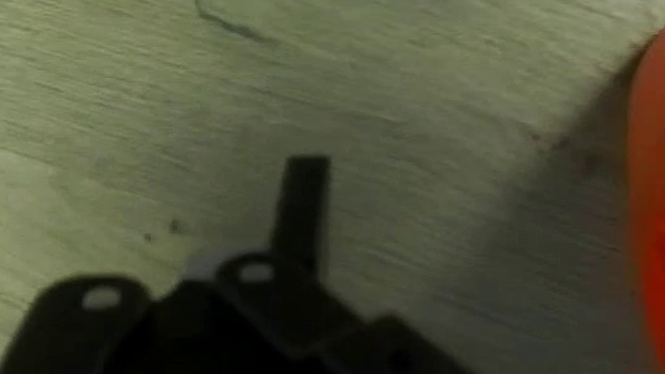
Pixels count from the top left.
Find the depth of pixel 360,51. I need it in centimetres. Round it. I'd estimate 27 centimetres.
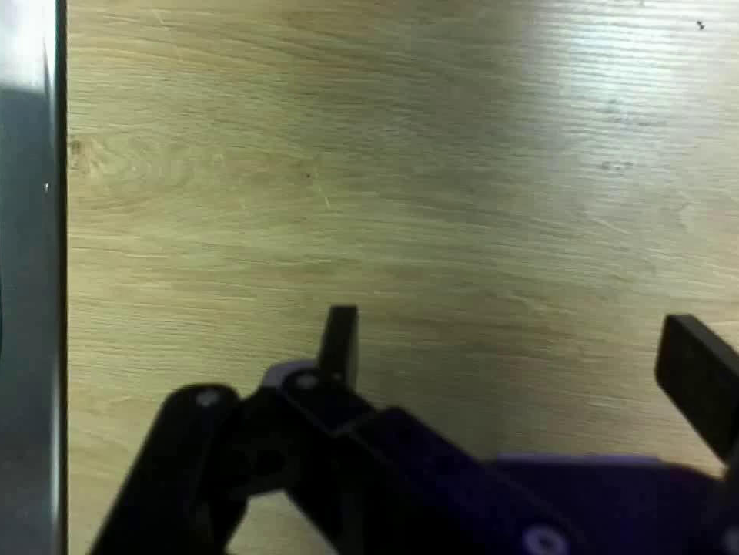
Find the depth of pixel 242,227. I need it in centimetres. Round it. I'd estimate 35 centimetres.
